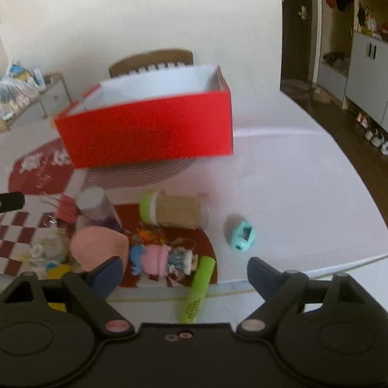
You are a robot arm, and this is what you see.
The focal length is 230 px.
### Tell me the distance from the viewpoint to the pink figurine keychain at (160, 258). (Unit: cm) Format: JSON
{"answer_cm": 23.4}

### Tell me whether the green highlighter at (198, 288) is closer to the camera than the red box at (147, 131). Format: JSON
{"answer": true}

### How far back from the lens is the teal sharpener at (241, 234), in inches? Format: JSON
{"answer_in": 10.2}

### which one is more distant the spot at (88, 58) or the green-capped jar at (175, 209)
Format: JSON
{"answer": "spot at (88, 58)"}

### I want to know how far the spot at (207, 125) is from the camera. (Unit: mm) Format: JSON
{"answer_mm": 320}

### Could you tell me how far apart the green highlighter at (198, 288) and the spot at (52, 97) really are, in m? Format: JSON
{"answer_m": 1.240}

